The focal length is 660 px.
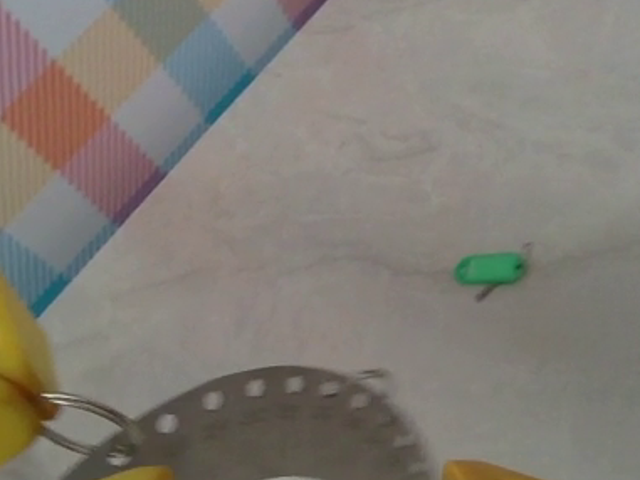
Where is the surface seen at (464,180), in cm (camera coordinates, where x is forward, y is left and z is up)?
(50.6, -10.9, 4.5)

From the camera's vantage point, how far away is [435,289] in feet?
1.492

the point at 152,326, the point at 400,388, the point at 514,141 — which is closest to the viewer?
the point at 400,388

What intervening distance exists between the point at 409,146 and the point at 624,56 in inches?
6.86

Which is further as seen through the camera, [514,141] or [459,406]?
[514,141]

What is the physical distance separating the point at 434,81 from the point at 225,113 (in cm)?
27.4

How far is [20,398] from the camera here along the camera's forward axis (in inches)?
4.59

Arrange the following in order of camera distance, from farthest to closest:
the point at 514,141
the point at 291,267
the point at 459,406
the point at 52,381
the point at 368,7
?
1. the point at 368,7
2. the point at 291,267
3. the point at 514,141
4. the point at 459,406
5. the point at 52,381

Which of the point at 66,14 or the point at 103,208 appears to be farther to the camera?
the point at 103,208

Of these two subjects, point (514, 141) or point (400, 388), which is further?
point (514, 141)

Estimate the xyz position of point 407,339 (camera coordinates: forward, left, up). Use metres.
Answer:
(0.439, -0.058, -0.066)

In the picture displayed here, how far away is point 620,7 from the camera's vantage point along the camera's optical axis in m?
0.537

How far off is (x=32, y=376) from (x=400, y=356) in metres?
0.337

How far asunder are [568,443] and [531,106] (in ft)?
0.899

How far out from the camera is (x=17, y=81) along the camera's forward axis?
684 mm

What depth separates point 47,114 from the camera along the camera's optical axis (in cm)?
71.3

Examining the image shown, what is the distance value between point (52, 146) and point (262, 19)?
0.312 meters

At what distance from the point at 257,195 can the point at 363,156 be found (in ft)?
0.371

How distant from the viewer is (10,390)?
115mm

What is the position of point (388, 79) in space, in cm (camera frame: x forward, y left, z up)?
(64.5, -6.6, 15.5)

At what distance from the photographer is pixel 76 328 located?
0.657 meters

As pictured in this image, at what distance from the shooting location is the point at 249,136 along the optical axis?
713 mm

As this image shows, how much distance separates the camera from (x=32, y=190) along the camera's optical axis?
0.724 meters
